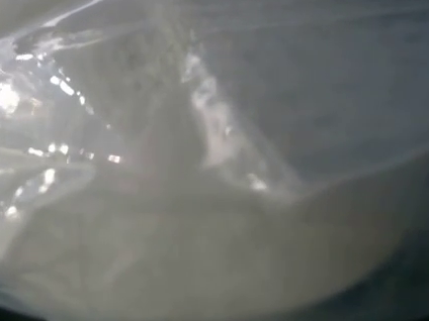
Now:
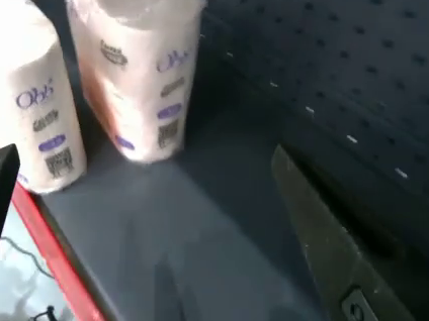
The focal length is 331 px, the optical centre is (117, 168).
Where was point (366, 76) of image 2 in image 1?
out of view
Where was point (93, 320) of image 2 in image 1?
out of view
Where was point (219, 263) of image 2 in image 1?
out of view
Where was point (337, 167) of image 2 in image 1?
out of view
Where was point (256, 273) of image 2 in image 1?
out of view
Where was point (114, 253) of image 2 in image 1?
out of view
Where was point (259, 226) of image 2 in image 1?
out of view
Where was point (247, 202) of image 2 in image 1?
out of view
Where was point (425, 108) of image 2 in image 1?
out of view
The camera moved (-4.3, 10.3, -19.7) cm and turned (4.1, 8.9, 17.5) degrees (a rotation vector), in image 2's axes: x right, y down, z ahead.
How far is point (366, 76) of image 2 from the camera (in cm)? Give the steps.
Same point in image 1: out of view, so can't triangulate
Depth by eye ~ 29.6 cm
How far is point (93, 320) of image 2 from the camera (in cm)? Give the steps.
Same point in image 1: out of view, so can't triangulate
Depth by eye ~ 27.3 cm
